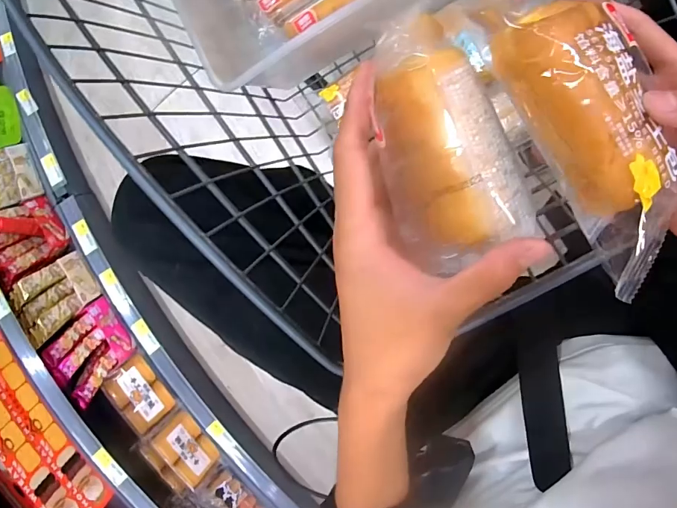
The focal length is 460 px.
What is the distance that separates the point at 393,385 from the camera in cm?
22.1

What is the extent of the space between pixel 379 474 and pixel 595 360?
0.183 m

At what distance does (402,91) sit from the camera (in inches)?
7.29

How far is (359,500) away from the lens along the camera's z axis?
24.8 cm

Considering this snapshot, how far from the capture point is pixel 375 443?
0.234 metres

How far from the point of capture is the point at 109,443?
201.5 cm

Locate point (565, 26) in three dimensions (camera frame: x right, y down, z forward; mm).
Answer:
(80, -87, 142)

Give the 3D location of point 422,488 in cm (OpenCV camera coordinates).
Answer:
(5.0, 15.6, 27.5)

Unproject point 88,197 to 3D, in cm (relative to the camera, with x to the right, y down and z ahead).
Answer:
(-65.6, -14.6, 106.0)

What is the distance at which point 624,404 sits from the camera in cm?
27.5

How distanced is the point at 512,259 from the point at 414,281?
0.045 m

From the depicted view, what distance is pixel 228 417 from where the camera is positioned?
120.3cm

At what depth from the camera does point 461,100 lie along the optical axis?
0.169 metres

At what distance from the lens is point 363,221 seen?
20.7cm
